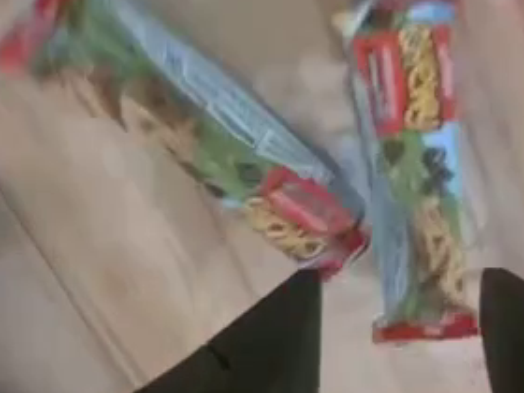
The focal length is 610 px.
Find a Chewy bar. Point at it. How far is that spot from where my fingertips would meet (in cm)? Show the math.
Where the fingertips would meet: pixel (404, 293), depth ≈ 10.9 cm
Chewy bar: pixel (87, 43), depth ≈ 19.0 cm
Ahead = object depth − fingertip depth = 19.0 − 10.9 = 8.1 cm
Right of the fingertips ≈ -9.2 cm
Down from the fingertips ≈ -6.4 cm
Straight-line distance = √(ahead² + right² + down²) = √(8.1² + (-9.2)² + (-6.4)²) = 13.8 cm
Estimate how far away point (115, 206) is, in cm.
21.3
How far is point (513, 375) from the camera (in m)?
0.089
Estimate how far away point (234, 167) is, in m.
0.203
